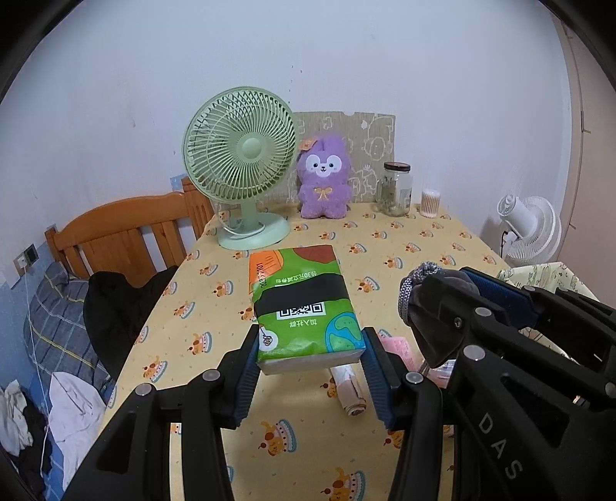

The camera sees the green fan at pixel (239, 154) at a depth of 34.2 cm.
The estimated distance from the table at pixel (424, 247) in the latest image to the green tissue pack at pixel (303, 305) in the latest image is 43.1 cm.
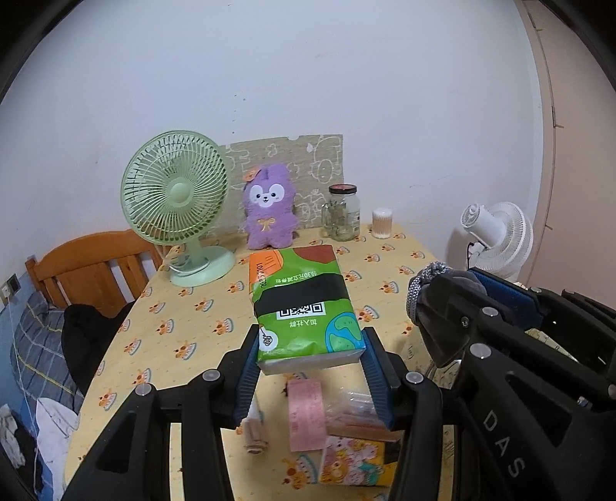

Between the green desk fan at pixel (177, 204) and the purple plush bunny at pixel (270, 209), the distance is 25.4 cm.
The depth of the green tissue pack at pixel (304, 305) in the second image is 11.6 cm.
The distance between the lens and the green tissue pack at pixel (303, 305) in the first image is 11.6 cm.
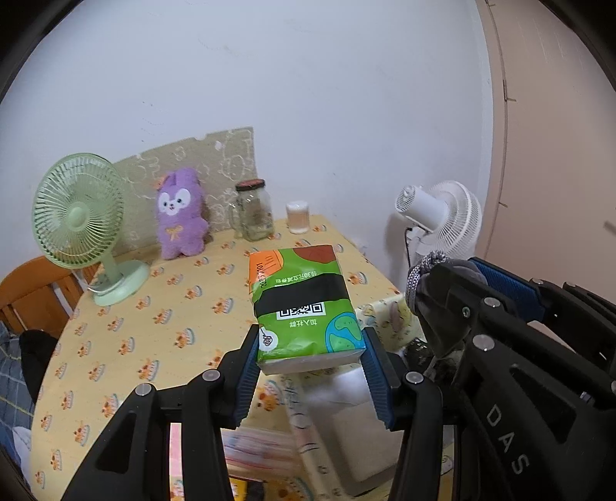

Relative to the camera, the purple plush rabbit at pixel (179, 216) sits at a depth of 48.9 cm.
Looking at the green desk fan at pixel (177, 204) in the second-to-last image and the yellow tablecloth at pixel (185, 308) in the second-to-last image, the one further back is the yellow tablecloth.
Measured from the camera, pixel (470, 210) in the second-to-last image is 63.0 cm away.
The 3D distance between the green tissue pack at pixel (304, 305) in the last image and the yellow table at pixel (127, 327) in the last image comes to 39.9 cm.
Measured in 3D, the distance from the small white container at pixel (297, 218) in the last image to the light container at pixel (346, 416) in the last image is 47.1 cm.
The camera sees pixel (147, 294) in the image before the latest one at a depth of 45.5 cm.
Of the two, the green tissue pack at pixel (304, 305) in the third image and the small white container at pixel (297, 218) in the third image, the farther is the small white container.
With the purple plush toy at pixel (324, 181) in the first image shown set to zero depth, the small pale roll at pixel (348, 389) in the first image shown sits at -35.7 cm.
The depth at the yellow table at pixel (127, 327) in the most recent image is 32.5 cm.
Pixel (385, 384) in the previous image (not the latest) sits 7.4 cm from the camera.
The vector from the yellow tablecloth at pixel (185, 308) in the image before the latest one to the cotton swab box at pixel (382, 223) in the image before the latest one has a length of 52.0 cm.
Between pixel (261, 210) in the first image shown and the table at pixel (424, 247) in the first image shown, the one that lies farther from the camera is pixel (261, 210) in the first image shown.
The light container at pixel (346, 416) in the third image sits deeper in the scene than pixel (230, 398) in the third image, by 12.4 cm.
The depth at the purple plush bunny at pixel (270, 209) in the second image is 57.0 cm.
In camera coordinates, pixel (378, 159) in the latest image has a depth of 68.9 cm.
